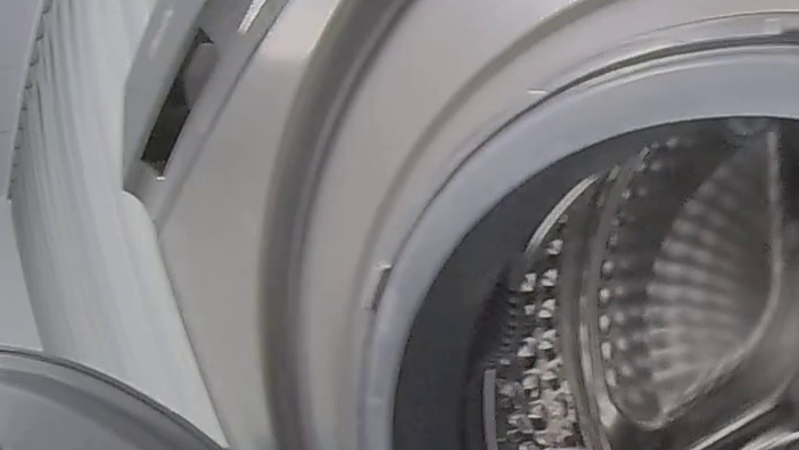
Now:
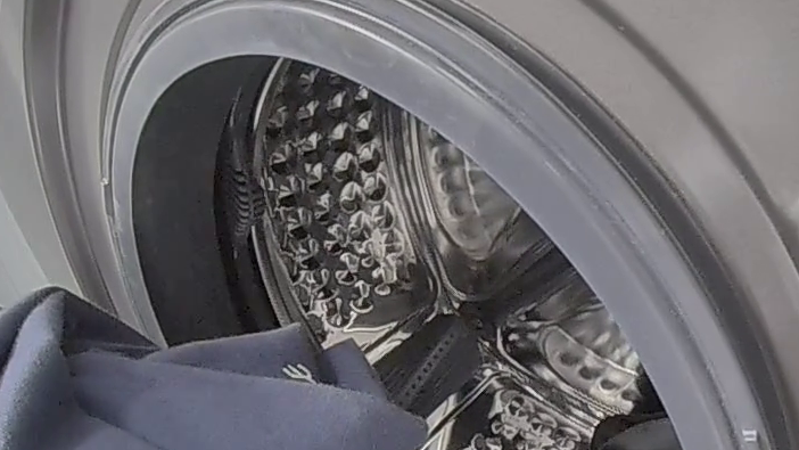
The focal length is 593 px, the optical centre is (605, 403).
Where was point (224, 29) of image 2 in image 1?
[739, 82]
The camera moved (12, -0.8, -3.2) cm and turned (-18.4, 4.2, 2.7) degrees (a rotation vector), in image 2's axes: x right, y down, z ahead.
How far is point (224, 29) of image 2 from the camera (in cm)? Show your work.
Same point in image 1: (739, 82)
Lens distortion: too large to triangulate
Depth by eye ≈ 12.8 cm
